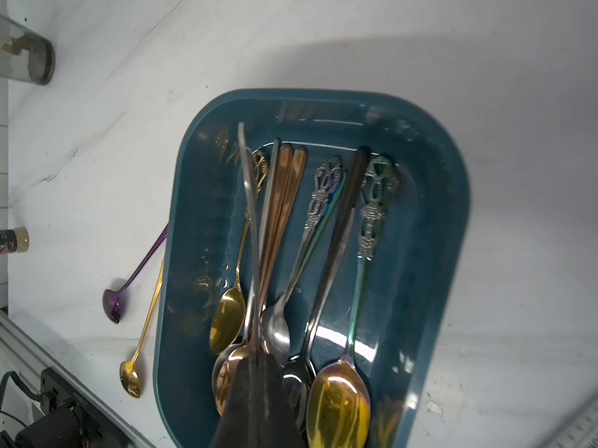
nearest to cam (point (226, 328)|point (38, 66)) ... point (226, 328)
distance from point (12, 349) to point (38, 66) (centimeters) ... 46.2
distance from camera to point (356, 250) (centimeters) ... 19.6
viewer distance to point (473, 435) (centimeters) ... 18.6
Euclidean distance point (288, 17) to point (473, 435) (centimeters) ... 29.1
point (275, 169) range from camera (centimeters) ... 20.6
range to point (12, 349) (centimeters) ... 41.3
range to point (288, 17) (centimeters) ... 20.2
